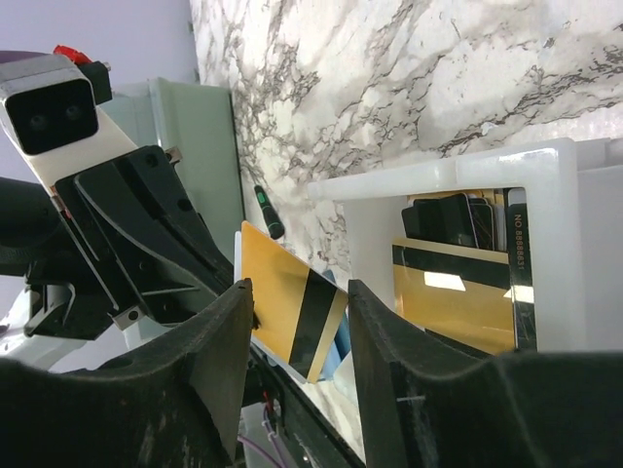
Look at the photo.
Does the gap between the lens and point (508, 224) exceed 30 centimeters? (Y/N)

N

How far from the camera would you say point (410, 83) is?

23.9 centimeters

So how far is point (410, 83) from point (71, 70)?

19.2 centimeters

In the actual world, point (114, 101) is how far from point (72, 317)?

36.0 centimeters

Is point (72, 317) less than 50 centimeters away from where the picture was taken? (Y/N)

Y

